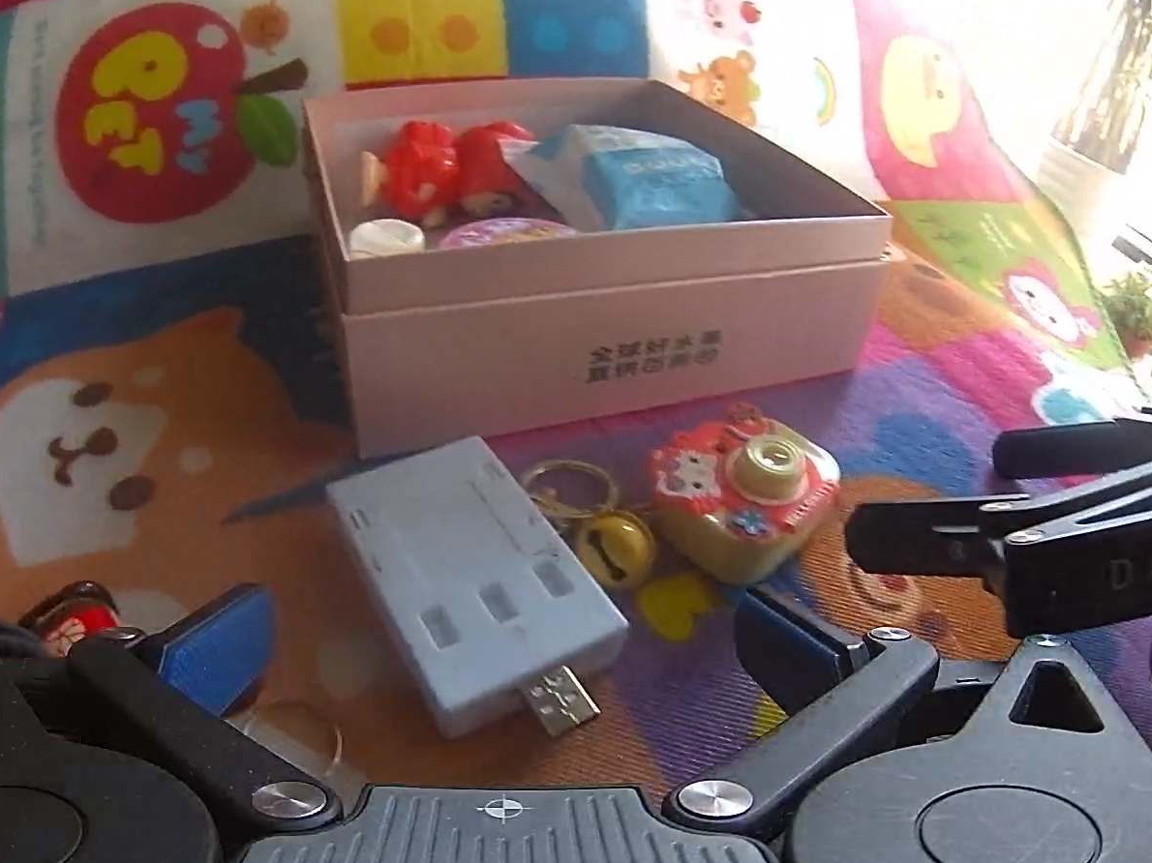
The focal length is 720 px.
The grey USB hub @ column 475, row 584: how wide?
Approximately 4.8 centimeters
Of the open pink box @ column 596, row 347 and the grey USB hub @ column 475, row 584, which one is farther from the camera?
The open pink box
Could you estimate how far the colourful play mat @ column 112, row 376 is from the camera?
Approximately 26.2 centimeters
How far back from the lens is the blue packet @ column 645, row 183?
Approximately 27.5 centimeters
